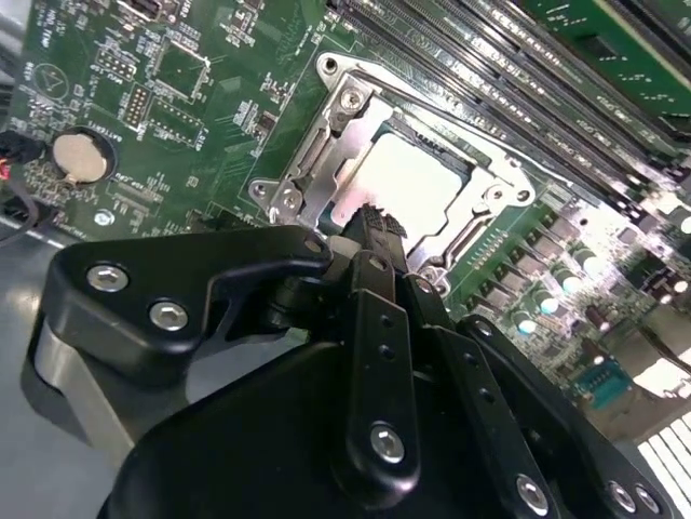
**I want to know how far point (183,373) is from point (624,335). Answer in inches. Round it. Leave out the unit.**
8

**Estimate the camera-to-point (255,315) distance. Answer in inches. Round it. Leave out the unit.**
4

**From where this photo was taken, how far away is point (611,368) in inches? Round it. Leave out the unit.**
9

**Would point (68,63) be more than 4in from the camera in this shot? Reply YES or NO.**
YES

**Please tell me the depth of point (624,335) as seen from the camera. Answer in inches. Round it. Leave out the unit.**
8

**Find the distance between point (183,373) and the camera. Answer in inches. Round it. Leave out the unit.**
3

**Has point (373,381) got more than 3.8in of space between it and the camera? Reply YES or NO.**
NO

